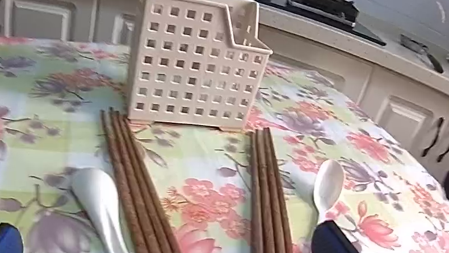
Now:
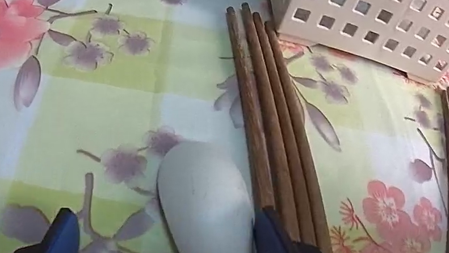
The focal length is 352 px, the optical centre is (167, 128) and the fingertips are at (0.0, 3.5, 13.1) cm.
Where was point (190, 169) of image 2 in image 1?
[84, 175]
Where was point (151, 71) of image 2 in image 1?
[61, 143]
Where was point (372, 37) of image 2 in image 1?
[185, 110]
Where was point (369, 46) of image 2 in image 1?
[185, 115]
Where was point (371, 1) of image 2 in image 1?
[177, 90]
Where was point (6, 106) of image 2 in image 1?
out of view
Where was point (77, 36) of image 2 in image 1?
[21, 130]
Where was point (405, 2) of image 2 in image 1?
[198, 84]
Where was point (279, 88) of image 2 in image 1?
[129, 144]
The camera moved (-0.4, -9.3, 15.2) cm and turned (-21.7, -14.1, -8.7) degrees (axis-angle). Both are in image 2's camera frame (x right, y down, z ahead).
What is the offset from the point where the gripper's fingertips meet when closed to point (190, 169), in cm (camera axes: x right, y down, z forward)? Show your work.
Match in image 1: (84, 175)
Lens distortion: small
With the camera's turn undone = (84, 175) rotated by (21.7, 14.1, 8.7) degrees = (176, 33)
Parallax in y = 33 - 169 = -136 px
Pixels from centre = 33 - 128 = -95 px
Depth = (focal length * move down - pixels from centre * move ahead) / parallax = (352 * (-9.3) - (-95) * 15.2) / (-136) = (-3273.6 - (-1444)) / (-136) = -1829.6 / (-136) = 13.5 cm
Right of the camera = (x - centre x) * depth / focal length = (190 - 167) * 13.5 / 352 = 0.9 cm
Down from the camera = (y - centre y) * depth / focal length = (169 - 128) * 13.5 / 352 = 1.6 cm
Offset = (right, down, depth) - fingertips = (0.9, 1.6, 13.5) - (0.0, 3.5, 13.1) = (0.9, -1.9, 0.4) cm
Between the fingers? maybe
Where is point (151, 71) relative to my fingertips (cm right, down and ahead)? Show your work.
Match in image 1: (61, 143)
Lens distortion: small
With the camera's turn undone = (61, 143) rotated by (21.7, 14.1, 8.7) degrees = (157, -3)
Parallax in y = -3 - 71 = -74 px
Pixels from centre = -3 - 128 = -131 px
Depth = (focal length * move down - pixels from centre * move ahead) / parallax = (352 * (-9.3) - (-131) * 15.2) / (-74) = (-3273.6 - (-1991.2)) / (-74) = -1282.4 / (-74) = 17.3 cm
Right of the camera = (x - centre x) * depth / focal length = (151 - 167) * 17.3 / 352 = -0.8 cm
Down from the camera = (y - centre y) * depth / focal length = (71 - 128) * 17.3 / 352 = -2.8 cm
Offset = (right, down, depth) - fingertips = (-0.8, -2.8, 17.3) - (0.0, 3.5, 13.1) = (-0.8, -6.3, 4.2) cm
Between the fingers? no
